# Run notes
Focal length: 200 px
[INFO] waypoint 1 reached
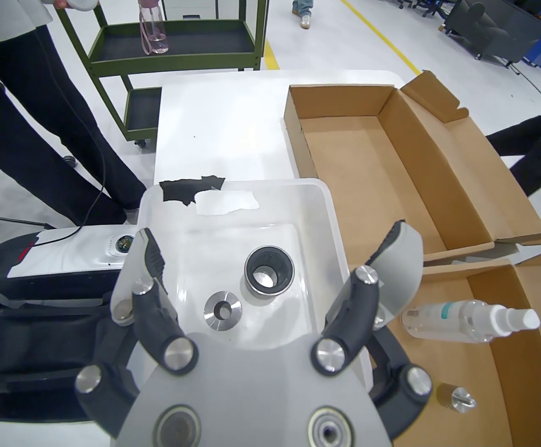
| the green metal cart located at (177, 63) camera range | 738 mm |
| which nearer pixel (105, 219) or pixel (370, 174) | pixel (370, 174) |
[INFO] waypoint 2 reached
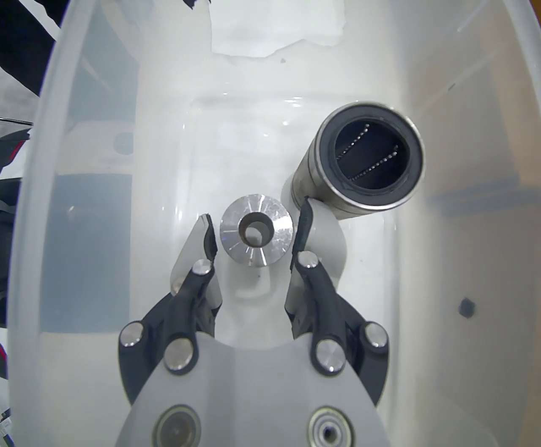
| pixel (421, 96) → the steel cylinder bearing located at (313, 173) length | 114 mm |
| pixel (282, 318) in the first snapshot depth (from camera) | 248 mm |
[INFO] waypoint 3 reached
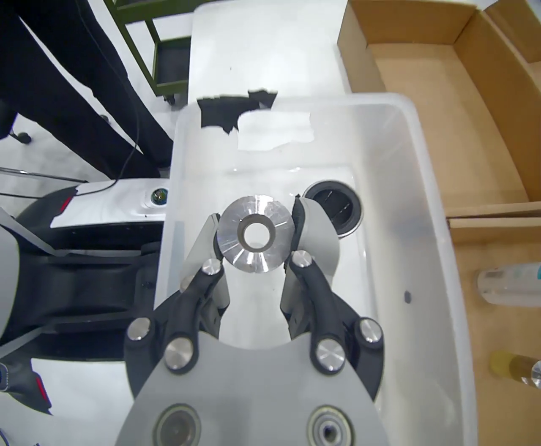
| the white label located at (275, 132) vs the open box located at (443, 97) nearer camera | the white label |
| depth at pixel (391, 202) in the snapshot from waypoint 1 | 323 mm |
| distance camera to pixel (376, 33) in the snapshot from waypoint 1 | 1989 mm |
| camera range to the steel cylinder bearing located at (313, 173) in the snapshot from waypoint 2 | 95 mm |
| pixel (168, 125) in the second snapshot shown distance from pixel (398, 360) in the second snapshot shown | 254 mm |
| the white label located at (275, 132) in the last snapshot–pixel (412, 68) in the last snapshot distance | 277 mm |
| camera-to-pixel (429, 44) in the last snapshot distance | 299 mm |
